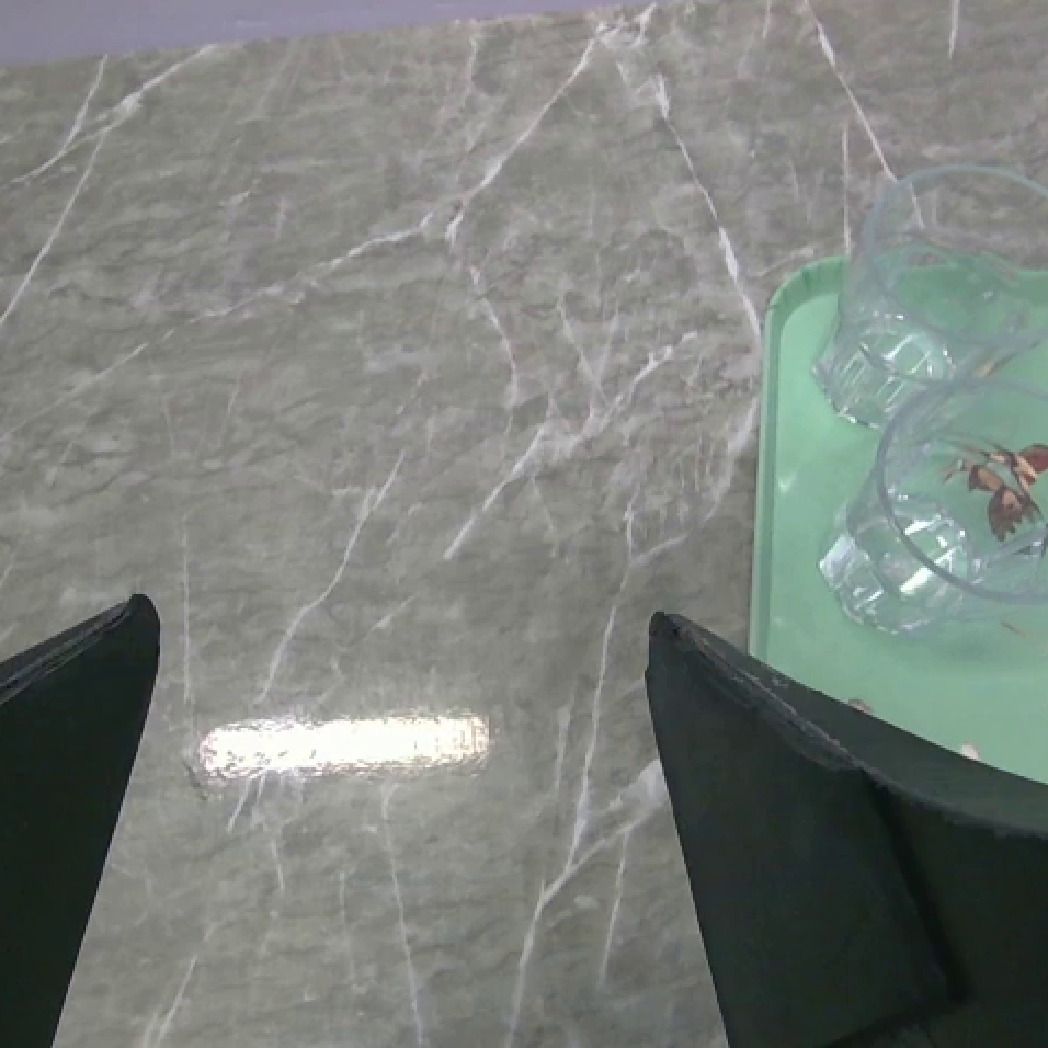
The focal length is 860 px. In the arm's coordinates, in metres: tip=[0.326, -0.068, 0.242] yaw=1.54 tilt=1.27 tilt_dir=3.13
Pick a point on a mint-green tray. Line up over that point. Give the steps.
Mint-green tray: at (974, 687)
Where the gripper would land: (449, 778)
Error right in the picture ≈ 0.218 m
Error up in the picture ≈ 0.036 m
Picture right, in the arm's axes = (cos(yaw), sin(yaw)) = (cos(1.54), sin(1.54)) = (0.031, 1.000)
Picture up, in the arm's axes = (-sin(yaw), cos(yaw)) = (-1.000, 0.031)
Move = error right · picture right + error up · picture up = 0.218 · (0.031, 1.000) + 0.036 · (-1.000, 0.031) = (-0.029, 0.219) m
Goal = tip + move = (0.326, -0.068) + (-0.029, 0.219) = (0.297, 0.151) m
Length of the move = √((-0.029)² + 0.219²) = 0.221 m
Lined up to begin with (within 0.02 m)? 0.221 ≥ 0.02, so no
